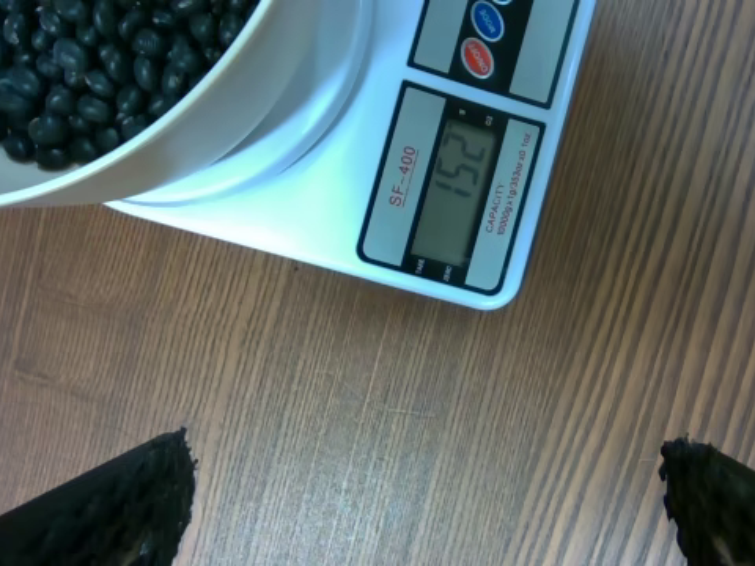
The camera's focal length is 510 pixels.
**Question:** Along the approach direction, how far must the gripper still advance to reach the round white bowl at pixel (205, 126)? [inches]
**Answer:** 2

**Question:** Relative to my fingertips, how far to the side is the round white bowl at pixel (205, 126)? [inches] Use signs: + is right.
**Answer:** -2

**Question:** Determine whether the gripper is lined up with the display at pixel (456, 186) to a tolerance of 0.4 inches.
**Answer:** No

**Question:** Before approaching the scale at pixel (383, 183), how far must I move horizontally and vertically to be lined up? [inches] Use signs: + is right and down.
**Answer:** (-1, -1)

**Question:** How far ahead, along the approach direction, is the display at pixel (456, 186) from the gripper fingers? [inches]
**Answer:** 4

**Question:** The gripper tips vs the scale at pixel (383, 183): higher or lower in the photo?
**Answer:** Lower

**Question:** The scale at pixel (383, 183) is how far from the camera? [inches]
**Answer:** 7

